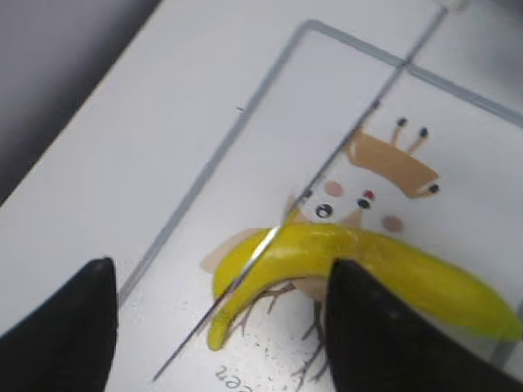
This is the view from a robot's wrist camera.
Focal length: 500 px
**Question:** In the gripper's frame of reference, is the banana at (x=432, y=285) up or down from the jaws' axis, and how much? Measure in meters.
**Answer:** Down by 0.097 m

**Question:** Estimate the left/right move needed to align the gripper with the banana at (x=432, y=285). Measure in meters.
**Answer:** Right by 0.125 m

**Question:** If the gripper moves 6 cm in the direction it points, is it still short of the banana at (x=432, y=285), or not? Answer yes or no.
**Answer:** Yes

